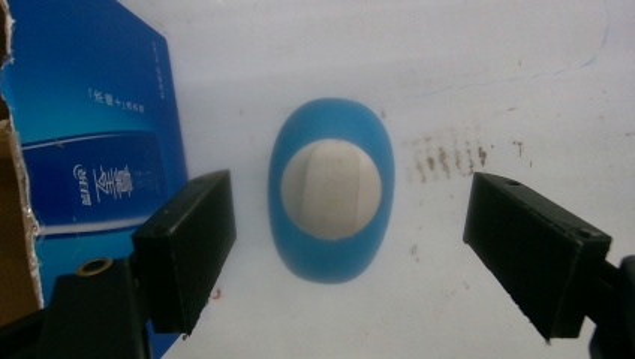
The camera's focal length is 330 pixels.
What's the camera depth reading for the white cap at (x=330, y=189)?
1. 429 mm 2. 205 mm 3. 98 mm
3. 98 mm
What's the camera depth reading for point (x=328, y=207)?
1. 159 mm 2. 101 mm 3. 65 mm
2. 101 mm
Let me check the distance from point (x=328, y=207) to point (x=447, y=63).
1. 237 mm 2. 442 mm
1. 237 mm
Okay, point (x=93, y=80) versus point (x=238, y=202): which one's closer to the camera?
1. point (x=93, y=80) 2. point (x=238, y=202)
1. point (x=93, y=80)
